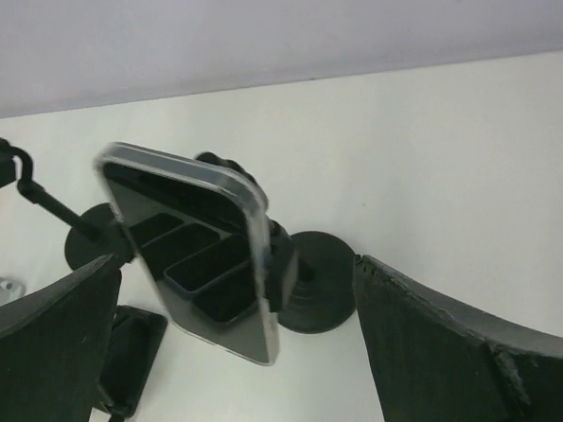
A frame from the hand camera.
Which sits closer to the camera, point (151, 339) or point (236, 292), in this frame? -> point (236, 292)
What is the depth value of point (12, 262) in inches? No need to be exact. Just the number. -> 22
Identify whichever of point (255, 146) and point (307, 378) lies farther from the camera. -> point (255, 146)
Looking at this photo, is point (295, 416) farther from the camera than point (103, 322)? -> Yes.
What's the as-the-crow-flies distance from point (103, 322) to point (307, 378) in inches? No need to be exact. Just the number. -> 12
